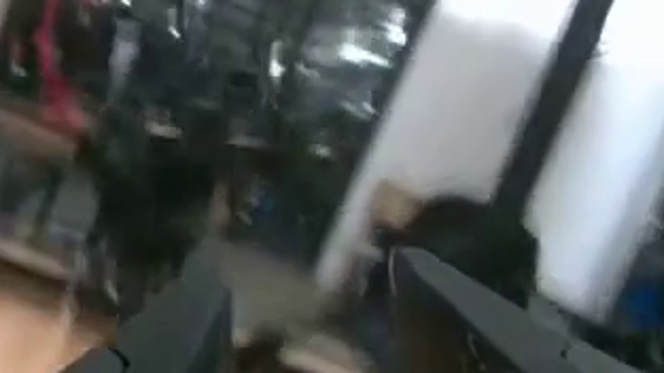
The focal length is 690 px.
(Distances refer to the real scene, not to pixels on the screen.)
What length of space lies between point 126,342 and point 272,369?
770 millimetres

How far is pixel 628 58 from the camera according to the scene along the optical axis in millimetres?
3594

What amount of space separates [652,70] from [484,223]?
3.19m

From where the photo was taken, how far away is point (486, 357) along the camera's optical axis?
0.08 m

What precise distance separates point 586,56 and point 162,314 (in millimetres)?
779

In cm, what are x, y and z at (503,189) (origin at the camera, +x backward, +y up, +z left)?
(-80.1, -0.3, -19.1)

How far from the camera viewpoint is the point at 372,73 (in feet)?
12.45

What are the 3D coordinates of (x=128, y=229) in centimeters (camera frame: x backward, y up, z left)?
(-73.4, -4.7, 22.3)

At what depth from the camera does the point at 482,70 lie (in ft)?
12.46

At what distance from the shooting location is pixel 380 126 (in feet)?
12.42

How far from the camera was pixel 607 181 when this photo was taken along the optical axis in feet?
11.84

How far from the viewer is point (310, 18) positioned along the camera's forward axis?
372.5 cm

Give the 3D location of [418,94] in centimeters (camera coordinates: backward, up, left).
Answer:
(-378.2, 50.3, -45.8)

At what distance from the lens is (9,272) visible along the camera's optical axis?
2.445 feet

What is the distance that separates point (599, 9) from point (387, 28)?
307.2cm

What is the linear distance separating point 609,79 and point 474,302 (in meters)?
3.83

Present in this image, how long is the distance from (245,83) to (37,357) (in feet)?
1.07

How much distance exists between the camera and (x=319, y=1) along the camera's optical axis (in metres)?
3.72
